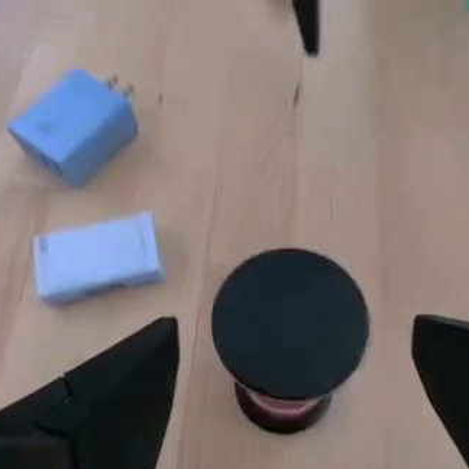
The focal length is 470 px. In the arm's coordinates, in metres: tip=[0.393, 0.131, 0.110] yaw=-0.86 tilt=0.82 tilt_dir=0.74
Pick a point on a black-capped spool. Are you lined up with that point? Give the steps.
Black-capped spool: pixel (290, 316)
Where the gripper would land if it went straight down: (297, 363)
Gap right in the picture ≈ -0.002 m
Gap up in the picture ≈ 0.013 m
Picture right, in the arm's axes = (cos(yaw), sin(yaw)) = (cos(-0.86), sin(-0.86)) = (0.652, -0.758)
Picture up, in the arm's axes = (-sin(yaw), cos(yaw)) = (0.758, 0.652)
Move = gap right × picture right + gap up × picture up = -0.002 × (0.652, -0.758) + 0.013 × (0.758, 0.652) = (0.009, 0.010) m
Goal = tip + move = (0.393, 0.131) + (0.009, 0.010) = (0.402, 0.141) m
Length of the move = √(0.009² + 0.010²) = 0.013 m
Lined up (within 0.02 m)? 0.013 < 0.02, so yes
